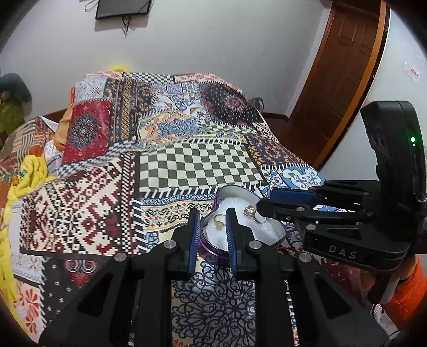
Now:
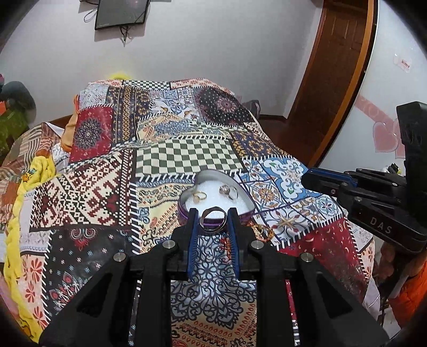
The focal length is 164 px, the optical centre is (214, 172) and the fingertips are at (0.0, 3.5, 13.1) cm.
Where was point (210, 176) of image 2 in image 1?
[232, 194]
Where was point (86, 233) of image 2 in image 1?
[84, 266]
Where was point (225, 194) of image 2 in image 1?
[251, 217]
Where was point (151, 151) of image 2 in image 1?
[157, 158]
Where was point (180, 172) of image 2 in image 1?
[194, 185]
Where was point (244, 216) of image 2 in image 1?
[275, 244]
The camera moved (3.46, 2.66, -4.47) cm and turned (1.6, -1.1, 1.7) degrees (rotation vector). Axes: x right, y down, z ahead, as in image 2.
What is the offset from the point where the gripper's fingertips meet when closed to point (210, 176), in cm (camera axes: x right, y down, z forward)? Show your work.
In image 1: (232, 194)
Lens distortion: small
With the camera's turn undone = (232, 194) rotated by (-1.6, 1.1, -1.7) degrees = (236, 198)
Shift in x = 236 - 210 = 26 px
Pixels from centre = 236 - 214 = 22 px
Depth = (focal length · move right - pixels from centre · move ahead) / shift = (164 · 3.46 - 22 · (-4.47)) / 26 = (567.44 - (-98.34)) / 26 = 665.78 / 26 = 25.6 cm
Right of the camera = (x - centre x) · depth / focal length = (210 - 214) · 25.6 / 164 = -0.6 cm
Down from the camera = (y - centre y) · depth / focal length = (176 - 172) · 25.6 / 164 = 0.6 cm
From the fingertips = (right, down, depth) - fingertips = (-0.6, 0.6, 25.6) - (0.0, 3.5, 13.1) = (-0.6, -2.9, 12.5) cm
Would closing now pinch that exact spot? no
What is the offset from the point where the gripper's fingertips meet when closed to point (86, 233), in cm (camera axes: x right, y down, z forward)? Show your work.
In image 1: (84, 266)
Lens distortion: too large to triangulate
Estimated depth ≈ 15.5 cm
Right of the camera ≈ -16.8 cm
Down from the camera ≈ 8.1 cm
From the fingertips = (right, down, depth) - fingertips = (-16.8, 8.1, 15.5) - (0.0, 3.5, 13.1) = (-16.8, 4.6, 2.4) cm
Would closing now pinch that exact spot? no
